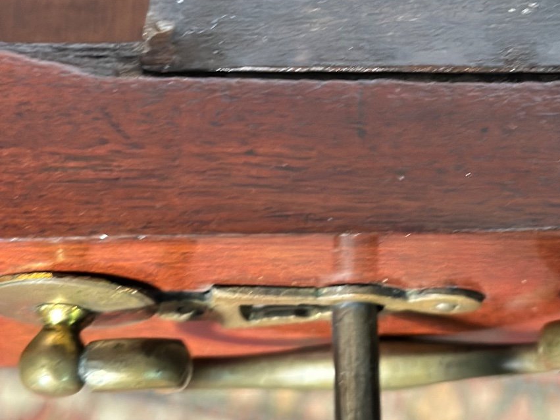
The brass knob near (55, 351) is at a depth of 23.0 cm.
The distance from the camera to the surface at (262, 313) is 24.4 cm.
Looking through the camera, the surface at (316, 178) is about 19.3 cm away.
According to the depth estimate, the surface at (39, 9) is 24.5 cm from the camera.
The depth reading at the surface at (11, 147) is 19.4 cm.
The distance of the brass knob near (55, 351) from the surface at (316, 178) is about 6.5 cm.
